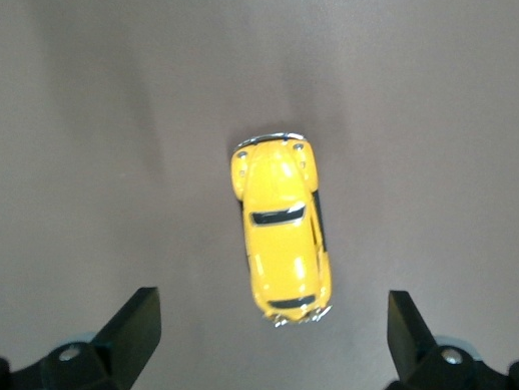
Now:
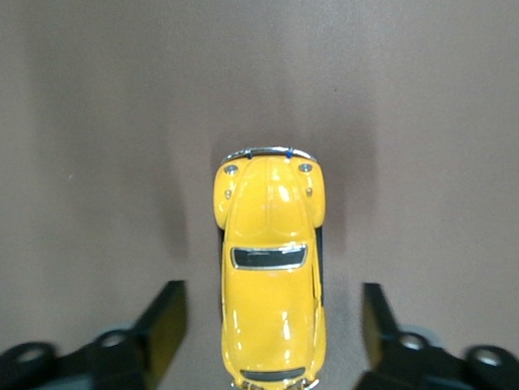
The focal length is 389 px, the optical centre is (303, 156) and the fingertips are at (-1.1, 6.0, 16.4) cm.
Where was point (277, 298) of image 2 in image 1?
[288, 245]
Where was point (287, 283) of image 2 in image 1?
[293, 233]
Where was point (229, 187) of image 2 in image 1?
[243, 168]
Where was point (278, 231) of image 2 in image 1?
[282, 197]
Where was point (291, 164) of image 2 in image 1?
[287, 146]
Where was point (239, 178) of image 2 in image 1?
[249, 161]
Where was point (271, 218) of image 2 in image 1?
[276, 188]
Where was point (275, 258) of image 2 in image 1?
[282, 216]
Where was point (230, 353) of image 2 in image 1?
[259, 293]
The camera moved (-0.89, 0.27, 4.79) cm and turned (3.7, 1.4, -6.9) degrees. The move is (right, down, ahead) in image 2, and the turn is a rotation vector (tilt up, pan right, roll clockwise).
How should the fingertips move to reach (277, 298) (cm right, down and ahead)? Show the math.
Match in image 1: (288, 245)
Lens distortion: small
Corrected for the turn = (288, 245) rotated by (-3.7, -1.4, 6.9) degrees = (266, 269)
Parallax in y = 269 − 298 = -29 px
Pixels from centre = 269 − 156 = 113 px
Depth = (focal length × move down − pixels from centre × move ahead) / parallax = (389 × 0.27 − 113 × 4.79) / (-29) = (105.03 − 541.27) / (-29) = -436.24 / (-29) = 15.0 cm
Right of the camera = (x − centre x) × depth / focal length = (277 − 303) × 15.0 / 389 = -1.0 cm
Down from the camera = (y − centre y) × depth / focal length = (298 − 156) × 15.0 / 389 = 5.5 cm
From the fingertips = (right, down, depth) − fingertips = (-1.0, 5.5, 15.0) − (-1.1, 6.0, 16.4) = (0.1, -0.5, -1.4) cm
If I closed now, would that point be between the fingertips? yes
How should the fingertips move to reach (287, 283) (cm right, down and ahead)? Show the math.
Match in image 1: (293, 233)
Lens distortion: small
Corrected for the turn = (293, 233) rotated by (-3.7, -1.4, 6.9) degrees = (272, 257)
Parallax in y = 257 − 283 = -26 px
Pixels from centre = 257 − 156 = 101 px
Depth = (focal length × move down − pixels from centre × move ahead) / parallax = (389 × 0.27 − 101 × 4.79) / (-26) = (105.03 − 483.79) / (-26) = -378.76 / (-26) = 14.6 cm
Right of the camera = (x − centre x) × depth / focal length = (287 − 303) × 14.6 / 389 = -0.6 cm
Down from the camera = (y − centre y) × depth / focal length = (283 − 156) × 14.6 / 389 = 4.8 cm
From the fingertips = (right, down, depth) − fingertips = (-0.6, 4.8, 14.6) − (-1.1, 6.0, 16.4) = (0.5, -1.2, -1.8) cm
If I closed now, would that point be between the fingertips? maybe
